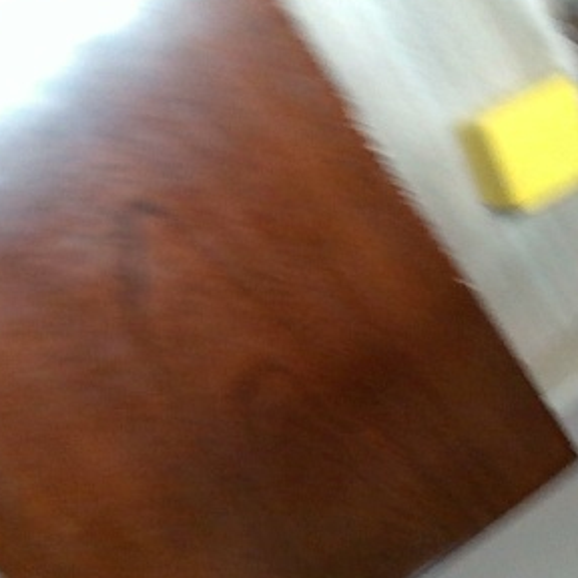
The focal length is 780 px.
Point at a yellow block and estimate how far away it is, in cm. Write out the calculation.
Pixel: (532, 149)
Endpoints: (510, 98), (559, 197)
Span in pixels = √((559 - 510)² + (197 - 98)²) = 110 px
True span ≈ 5.7 cm
Distance = focal length × true span / span in pixels = 780 × 5.7 / 110 = 40.4 cm
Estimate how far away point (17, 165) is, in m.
0.315
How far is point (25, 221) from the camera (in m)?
0.321
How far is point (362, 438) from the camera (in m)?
0.365
